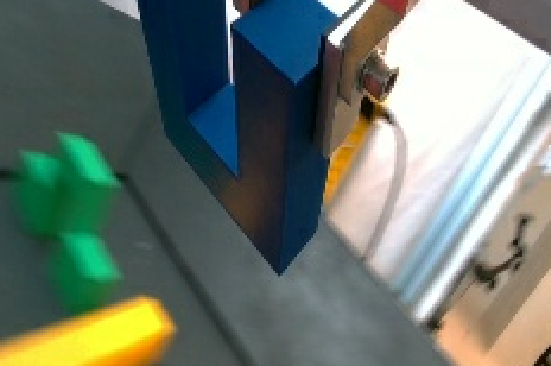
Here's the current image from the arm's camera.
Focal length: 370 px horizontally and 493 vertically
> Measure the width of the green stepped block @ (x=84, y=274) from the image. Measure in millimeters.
63
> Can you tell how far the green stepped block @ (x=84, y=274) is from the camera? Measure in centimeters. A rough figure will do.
37
